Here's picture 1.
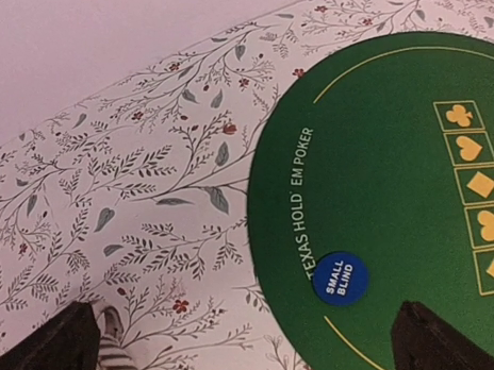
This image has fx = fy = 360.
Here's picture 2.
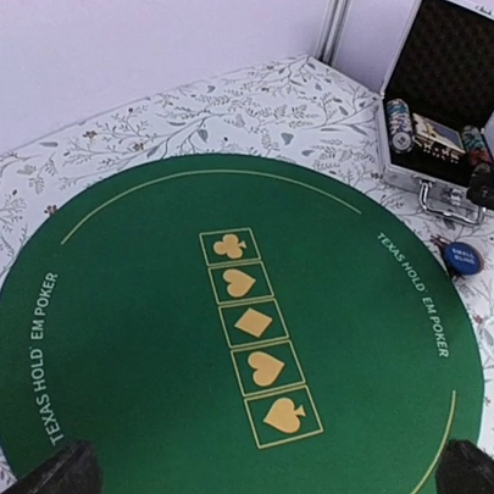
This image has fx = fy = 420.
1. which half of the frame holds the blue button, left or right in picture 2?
Right.
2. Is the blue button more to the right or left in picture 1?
Right.
